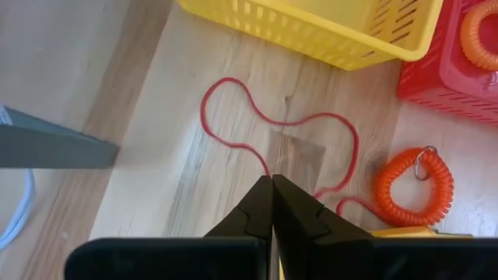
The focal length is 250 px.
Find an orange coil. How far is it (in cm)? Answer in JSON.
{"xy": [397, 216], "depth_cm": 16.4}
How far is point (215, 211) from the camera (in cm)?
16.4
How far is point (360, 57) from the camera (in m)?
0.14
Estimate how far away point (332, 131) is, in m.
0.17
